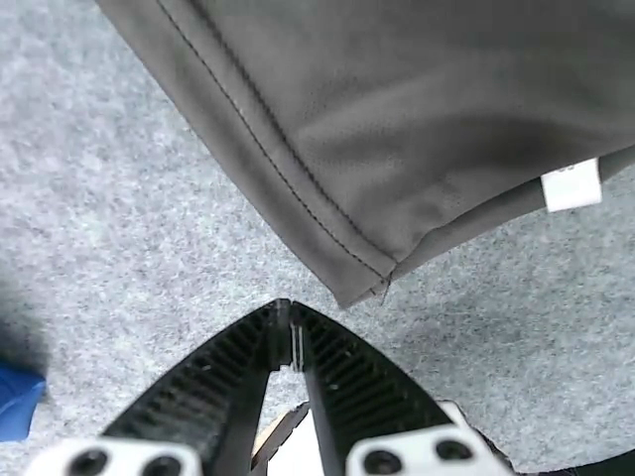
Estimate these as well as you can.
<question>Give me the width of the white tag located at (570, 187), please. Reply in plain English.</question>
<answer>It measures about 0.7 inches.</answer>
